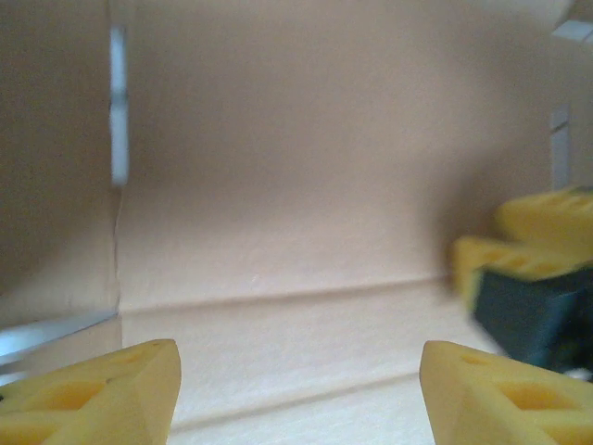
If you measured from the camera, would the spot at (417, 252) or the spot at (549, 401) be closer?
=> The spot at (549, 401).
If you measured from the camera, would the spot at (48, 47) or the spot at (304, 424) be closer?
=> The spot at (48, 47).
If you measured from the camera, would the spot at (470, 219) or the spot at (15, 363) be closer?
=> The spot at (15, 363).
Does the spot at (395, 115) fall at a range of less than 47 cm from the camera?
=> Yes.
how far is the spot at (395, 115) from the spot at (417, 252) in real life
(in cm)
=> 7.6 cm.
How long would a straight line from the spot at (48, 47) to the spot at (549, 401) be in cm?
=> 18.5 cm.
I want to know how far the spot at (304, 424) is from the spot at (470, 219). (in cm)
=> 14.8 cm.
